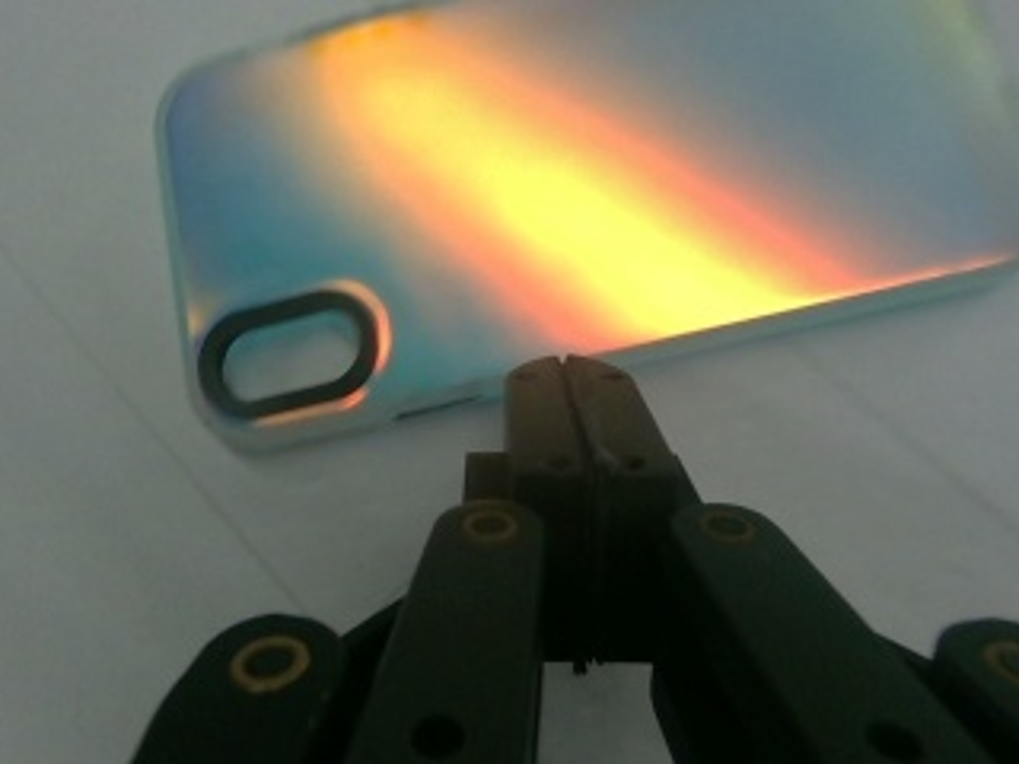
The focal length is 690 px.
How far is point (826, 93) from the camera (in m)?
0.124
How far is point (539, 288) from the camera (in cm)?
12.5
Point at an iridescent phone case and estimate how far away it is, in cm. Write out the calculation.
Location: (488, 183)
Opposite edges: (172, 265), (1000, 74)
Apparent size = sqrt((1000 - 172)^2 + (265 - 74)^2) = 850 px
True size ≈ 15.6 cm
Depth = focal length * true size / apparent size = 690 * 15.6 / 850 = 12.7 cm
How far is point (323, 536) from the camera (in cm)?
12.2
